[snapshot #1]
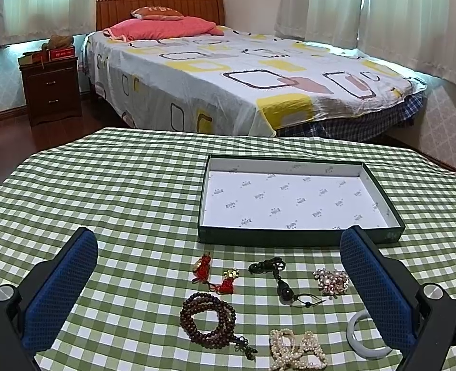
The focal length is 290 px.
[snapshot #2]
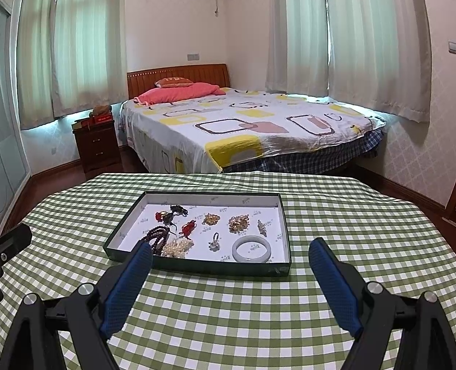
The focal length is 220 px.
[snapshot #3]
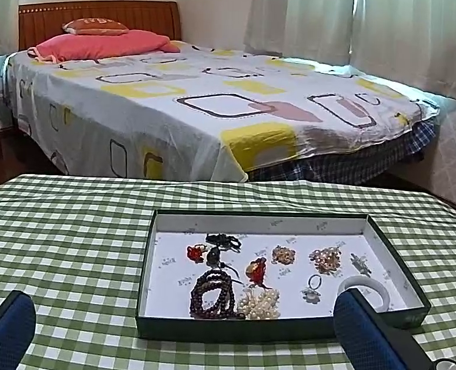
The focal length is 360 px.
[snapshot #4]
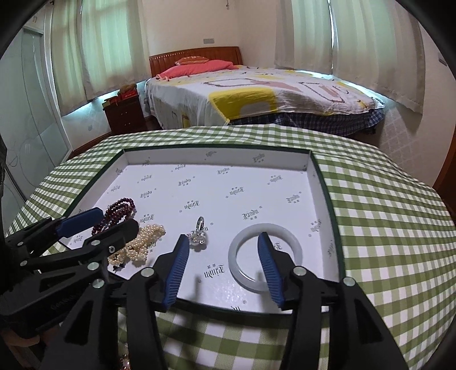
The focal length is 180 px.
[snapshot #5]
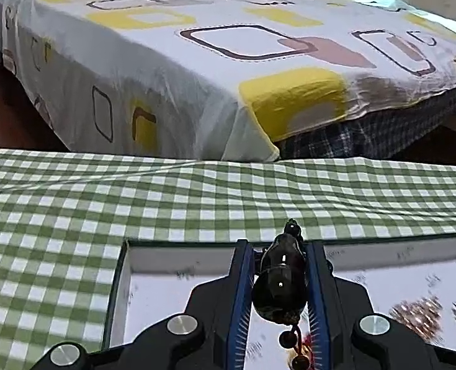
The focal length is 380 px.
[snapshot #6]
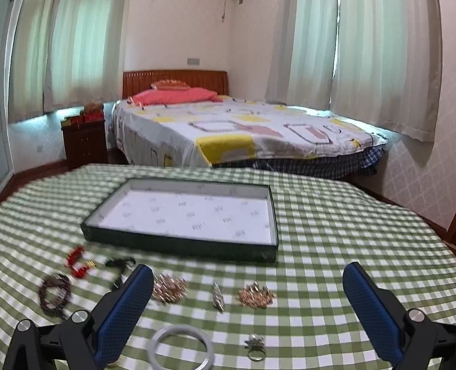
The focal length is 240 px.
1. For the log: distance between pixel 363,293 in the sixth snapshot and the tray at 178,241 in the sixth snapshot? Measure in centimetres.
28.0 cm
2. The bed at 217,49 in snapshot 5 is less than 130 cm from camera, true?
yes
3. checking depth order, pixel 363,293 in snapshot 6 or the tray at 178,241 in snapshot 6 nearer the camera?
pixel 363,293 in snapshot 6
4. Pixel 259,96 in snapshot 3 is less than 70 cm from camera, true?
no
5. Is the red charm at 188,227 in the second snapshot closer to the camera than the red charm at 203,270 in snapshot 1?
no
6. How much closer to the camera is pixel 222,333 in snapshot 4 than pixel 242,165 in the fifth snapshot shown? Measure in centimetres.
36.8 cm
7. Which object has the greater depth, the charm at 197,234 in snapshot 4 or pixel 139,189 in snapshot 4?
pixel 139,189 in snapshot 4
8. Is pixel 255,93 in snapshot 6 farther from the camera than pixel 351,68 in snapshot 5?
yes
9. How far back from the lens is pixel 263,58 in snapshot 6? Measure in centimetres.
230.8 cm
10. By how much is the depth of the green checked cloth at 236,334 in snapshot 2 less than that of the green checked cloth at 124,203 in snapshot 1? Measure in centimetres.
23.7 cm
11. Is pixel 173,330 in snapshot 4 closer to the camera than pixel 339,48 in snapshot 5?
yes
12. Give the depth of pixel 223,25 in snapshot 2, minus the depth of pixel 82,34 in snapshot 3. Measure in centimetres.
49.3 cm
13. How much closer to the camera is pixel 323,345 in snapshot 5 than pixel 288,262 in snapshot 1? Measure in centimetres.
32.3 cm
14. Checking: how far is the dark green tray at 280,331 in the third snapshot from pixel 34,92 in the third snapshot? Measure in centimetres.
162.5 cm
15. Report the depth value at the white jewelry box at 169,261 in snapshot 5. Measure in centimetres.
30.9 cm
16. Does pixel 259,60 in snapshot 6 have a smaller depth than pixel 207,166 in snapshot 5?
no
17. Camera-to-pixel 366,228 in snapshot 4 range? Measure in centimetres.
15.6 cm
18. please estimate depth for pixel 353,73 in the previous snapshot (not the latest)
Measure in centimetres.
61.3 cm
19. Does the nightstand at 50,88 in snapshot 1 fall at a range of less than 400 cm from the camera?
yes
